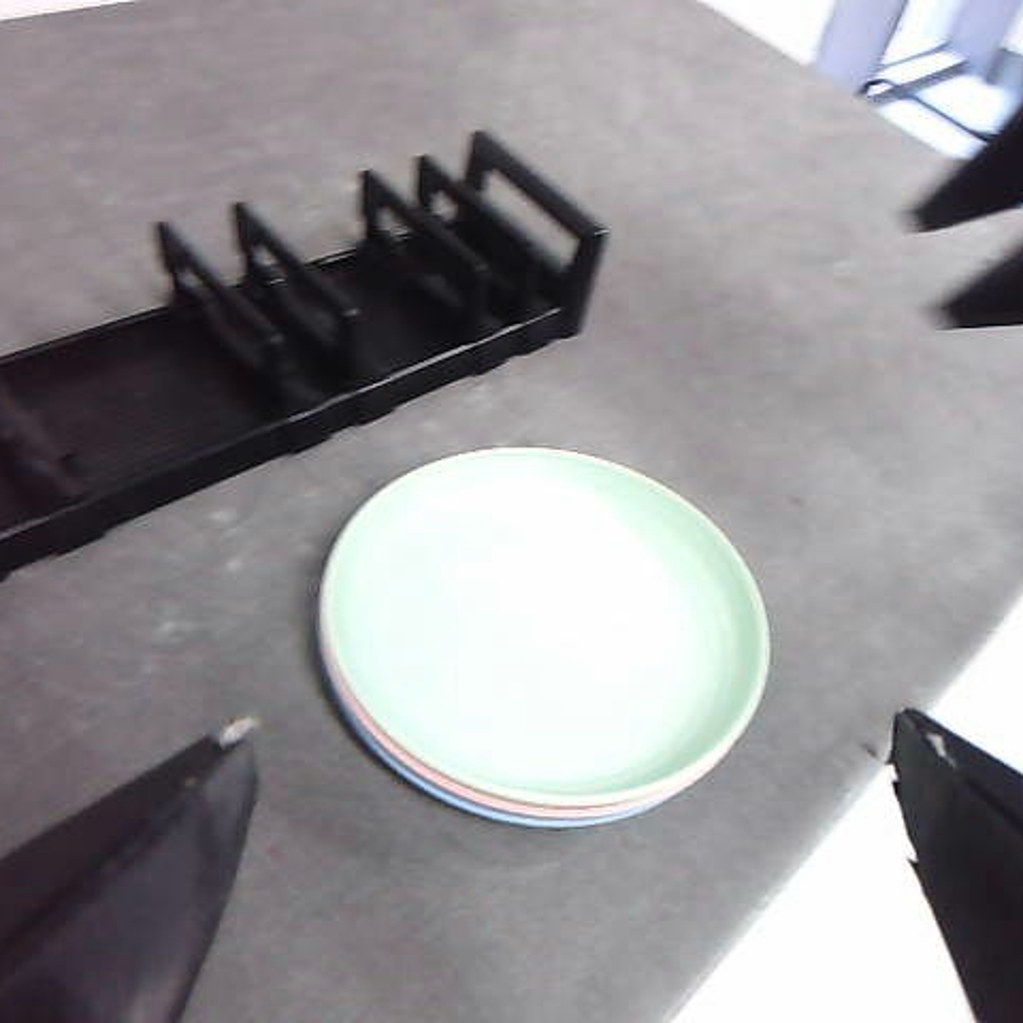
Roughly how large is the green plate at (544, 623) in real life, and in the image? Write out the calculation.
Physical span ≈ 21.2 cm
Edges: (323, 589), (767, 663)
Span in pixels = √((767 - 323)² + (663 - 589)²) = 450 px
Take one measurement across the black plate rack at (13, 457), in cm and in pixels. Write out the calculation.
Physical span ≈ 12.9 cm
Edges: (168, 225), (269, 458)
Span in pixels = √((269 - 168)² + (458 - 225)²) = 254 px
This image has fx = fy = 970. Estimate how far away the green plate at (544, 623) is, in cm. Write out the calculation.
Depth = focal length × physical span / span in pixels = 970 × 21.2 / 450 = 45.7 cm
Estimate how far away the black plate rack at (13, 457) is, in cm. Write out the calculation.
Depth = focal length × physical span / span in pixels = 970 × 12.9 / 254 = 49.3 cm
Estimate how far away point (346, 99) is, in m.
0.762
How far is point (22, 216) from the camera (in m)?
0.586
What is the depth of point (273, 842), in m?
0.385
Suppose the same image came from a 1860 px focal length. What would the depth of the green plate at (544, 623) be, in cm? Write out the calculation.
Depth = focal length × physical span / span in pixels = 1860 × 21.2 / 450 = 87.6 cm
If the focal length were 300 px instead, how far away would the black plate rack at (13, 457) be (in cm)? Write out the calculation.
Depth = focal length × physical span / span in pixels = 300 × 12.9 / 254 = 15.2 cm
